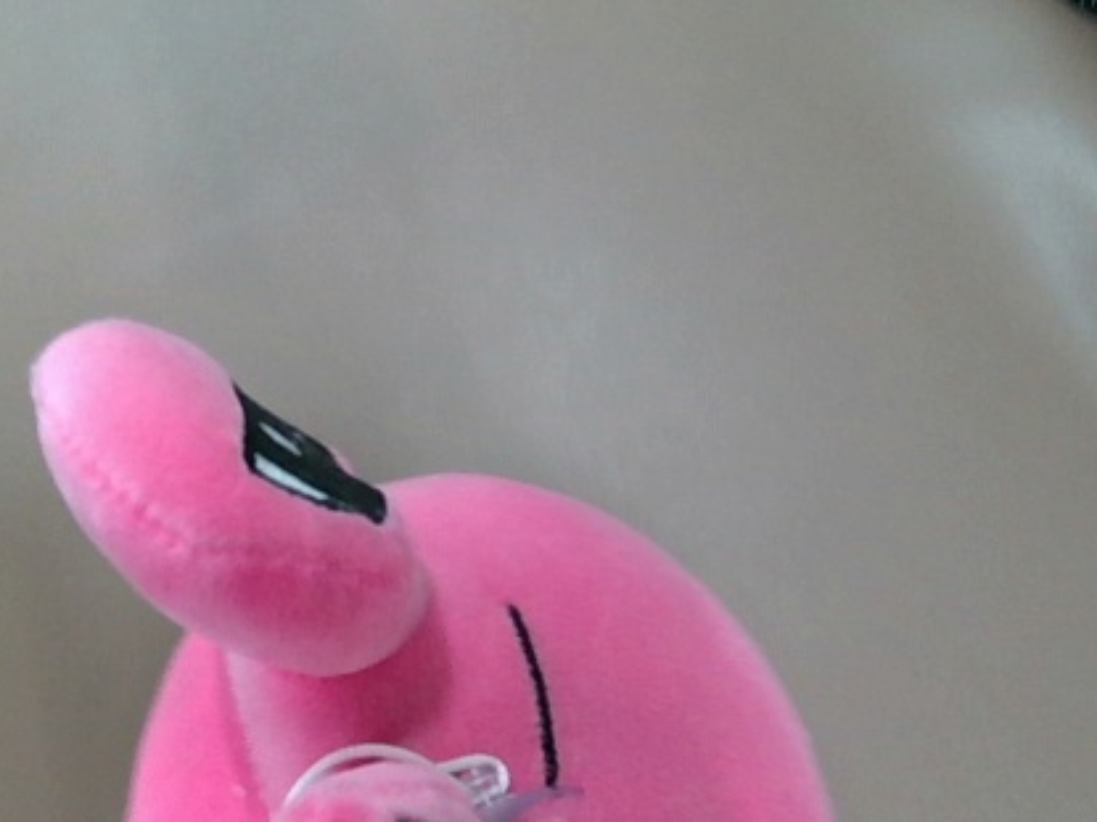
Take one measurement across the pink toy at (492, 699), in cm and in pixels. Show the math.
True size ≈ 11.0 cm
Opposite edges: (137, 766), (758, 650)
Apparent size = √((758 − 137)² + (766 − 650)²) = 632 px
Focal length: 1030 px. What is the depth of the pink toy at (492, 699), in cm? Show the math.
Depth = focal length × true size ÷ apparent size = 1030 × 11.0 ÷ 632 = 17.9 cm
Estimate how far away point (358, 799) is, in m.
0.116
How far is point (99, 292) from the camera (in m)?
0.716
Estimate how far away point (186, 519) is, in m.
0.121
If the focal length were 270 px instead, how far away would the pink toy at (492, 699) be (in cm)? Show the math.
Depth = focal length × true size ÷ apparent size = 270 × 11.0 ÷ 632 = 4.7 cm
